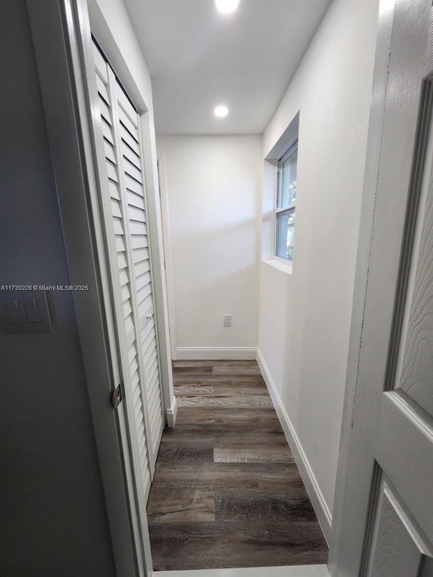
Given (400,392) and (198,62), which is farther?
(198,62)

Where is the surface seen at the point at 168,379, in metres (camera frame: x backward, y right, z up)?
(-1.75, -0.36, -0.68)

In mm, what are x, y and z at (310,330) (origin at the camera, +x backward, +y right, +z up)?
(-1261, 510, -227)

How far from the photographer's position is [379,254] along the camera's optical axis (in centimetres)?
57

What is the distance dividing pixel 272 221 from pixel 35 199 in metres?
2.15

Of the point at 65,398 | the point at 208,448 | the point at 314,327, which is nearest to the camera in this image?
the point at 65,398

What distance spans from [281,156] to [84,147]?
206 centimetres

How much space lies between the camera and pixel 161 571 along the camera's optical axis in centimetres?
100

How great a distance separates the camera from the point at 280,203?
7.61ft

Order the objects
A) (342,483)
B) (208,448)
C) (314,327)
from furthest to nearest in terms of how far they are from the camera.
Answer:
(208,448), (314,327), (342,483)

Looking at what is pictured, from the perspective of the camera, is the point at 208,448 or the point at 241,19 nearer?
the point at 241,19

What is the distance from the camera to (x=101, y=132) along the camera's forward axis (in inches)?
23.7

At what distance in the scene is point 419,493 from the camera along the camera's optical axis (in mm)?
442

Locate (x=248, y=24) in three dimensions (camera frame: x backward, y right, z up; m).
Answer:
(-1.05, 0.14, 1.19)

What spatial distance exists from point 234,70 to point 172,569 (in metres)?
2.52

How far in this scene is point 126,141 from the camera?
3.68 feet

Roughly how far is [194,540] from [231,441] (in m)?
0.58

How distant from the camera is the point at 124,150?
3.62 feet

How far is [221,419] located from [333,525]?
106 cm

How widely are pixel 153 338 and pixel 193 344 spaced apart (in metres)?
1.23

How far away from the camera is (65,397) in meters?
0.67

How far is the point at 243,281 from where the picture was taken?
2.57m

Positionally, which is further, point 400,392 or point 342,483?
point 342,483
